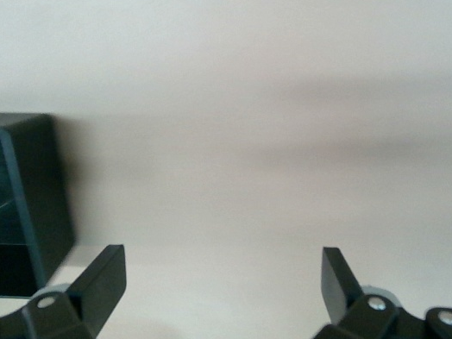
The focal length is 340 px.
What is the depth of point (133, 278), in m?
0.553
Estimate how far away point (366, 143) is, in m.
0.465
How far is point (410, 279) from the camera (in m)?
0.527
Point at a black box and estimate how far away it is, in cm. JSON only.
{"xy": [15, 235], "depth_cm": 52.4}
